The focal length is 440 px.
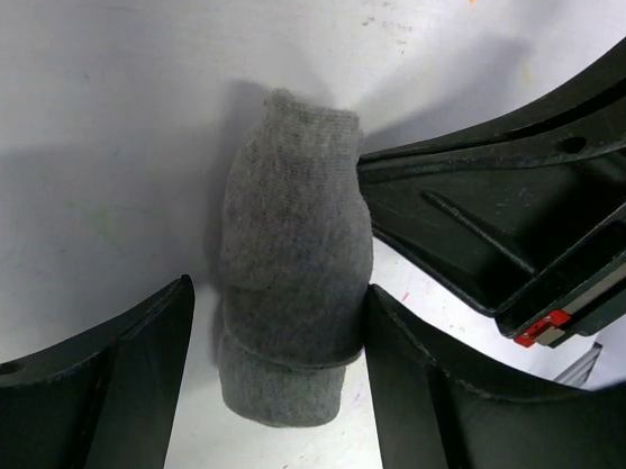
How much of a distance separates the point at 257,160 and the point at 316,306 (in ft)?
0.151

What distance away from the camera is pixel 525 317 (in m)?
0.156

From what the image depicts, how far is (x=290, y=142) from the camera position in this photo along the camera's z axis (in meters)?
0.119

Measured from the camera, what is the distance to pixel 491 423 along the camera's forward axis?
0.169 ft

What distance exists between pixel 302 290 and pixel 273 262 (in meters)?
0.012

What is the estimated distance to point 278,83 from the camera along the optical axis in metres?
0.145

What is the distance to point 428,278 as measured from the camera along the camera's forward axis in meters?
0.262

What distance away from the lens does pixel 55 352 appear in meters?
0.083

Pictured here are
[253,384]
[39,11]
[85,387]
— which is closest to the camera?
[85,387]

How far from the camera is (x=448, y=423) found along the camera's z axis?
0.215 feet

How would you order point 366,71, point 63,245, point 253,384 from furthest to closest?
point 366,71, point 253,384, point 63,245

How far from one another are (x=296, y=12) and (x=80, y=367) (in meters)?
0.119

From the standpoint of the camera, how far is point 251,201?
0.126 meters

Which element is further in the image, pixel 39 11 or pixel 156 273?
pixel 156 273

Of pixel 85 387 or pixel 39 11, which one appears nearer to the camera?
pixel 85 387

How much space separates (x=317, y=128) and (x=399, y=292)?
0.499ft

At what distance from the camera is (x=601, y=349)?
679mm

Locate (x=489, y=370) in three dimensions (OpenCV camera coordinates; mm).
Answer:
(31, 24, 79)

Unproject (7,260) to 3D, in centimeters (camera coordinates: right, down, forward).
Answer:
(-8.2, 0.7, 11.4)

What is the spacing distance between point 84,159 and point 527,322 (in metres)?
0.151

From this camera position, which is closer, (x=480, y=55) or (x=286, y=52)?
(x=286, y=52)

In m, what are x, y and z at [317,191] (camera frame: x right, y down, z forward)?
(0.001, -0.012, 0.123)

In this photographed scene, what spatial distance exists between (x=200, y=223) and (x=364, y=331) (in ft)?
0.214
